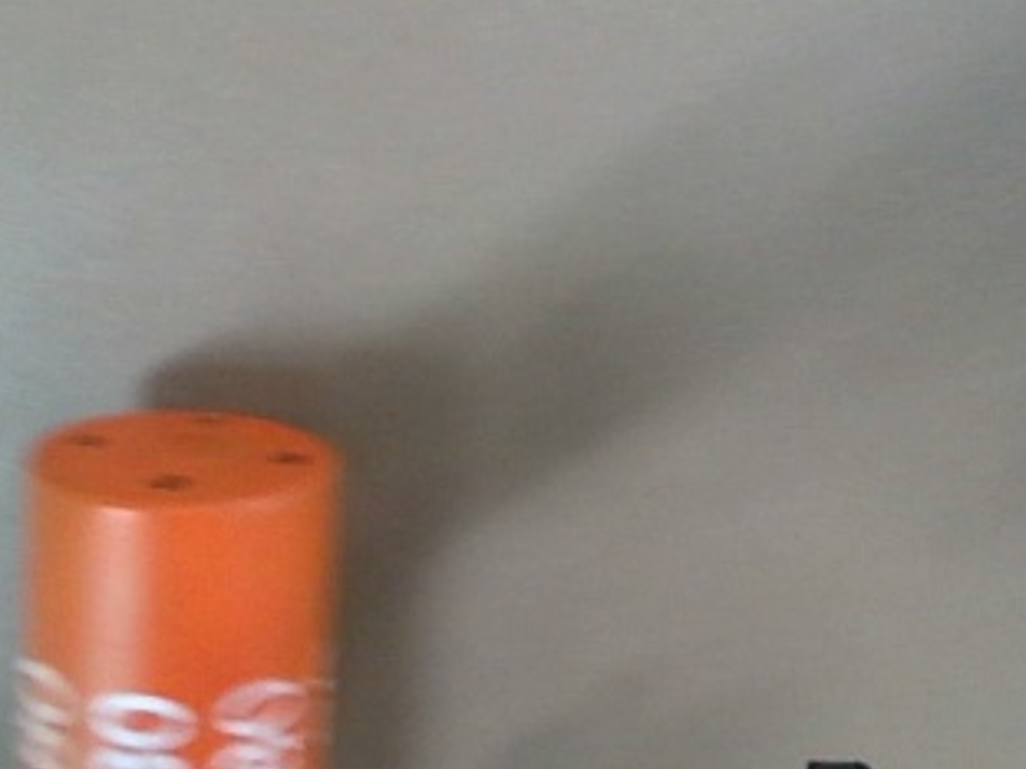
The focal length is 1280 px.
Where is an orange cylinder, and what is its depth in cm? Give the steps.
Location: (179, 622)
Opposite edges: (16, 701), (323, 713)
Size in pixels = √((323 - 16)² + (713 - 701)²) = 307 px
Actual size ≈ 4.5 cm
Distance from the camera = focal length × actual size / size in pixels = 1280 × 4.5 / 307 = 18.8 cm
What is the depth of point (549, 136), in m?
0.205
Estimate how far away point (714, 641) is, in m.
0.222
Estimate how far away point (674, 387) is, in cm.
21.3
